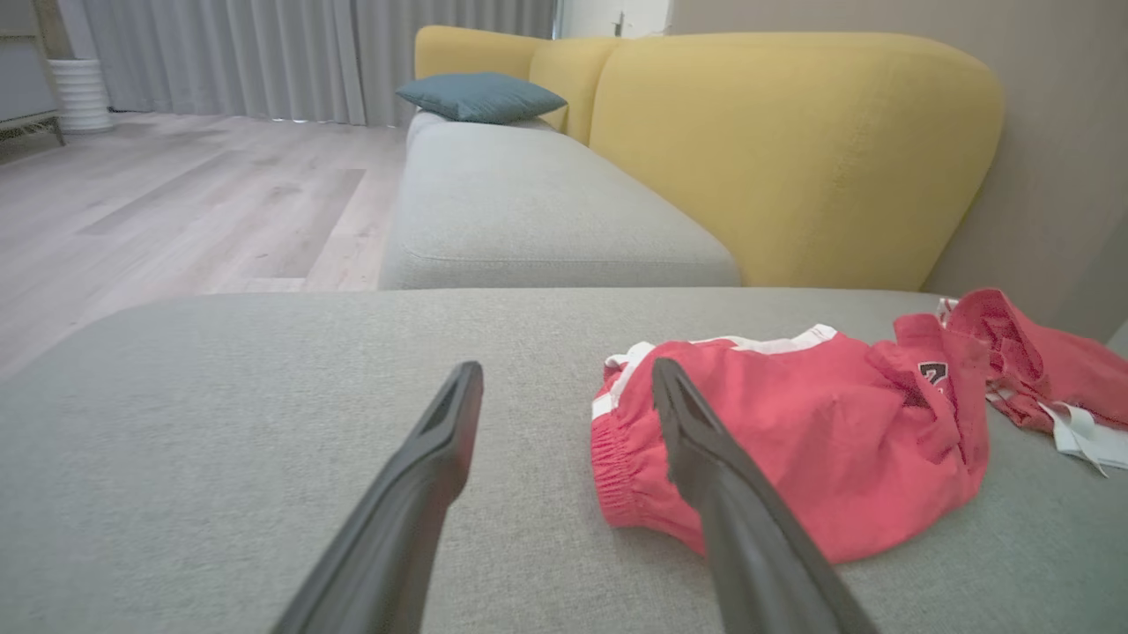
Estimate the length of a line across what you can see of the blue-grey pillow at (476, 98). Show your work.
Physical size ≈ 60.4 cm
Endpoints: (403, 98), (561, 98)
Size in the image = 561 - 403 = 158 px
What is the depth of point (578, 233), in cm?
64.5
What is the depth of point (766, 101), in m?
0.700
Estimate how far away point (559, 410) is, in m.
0.274
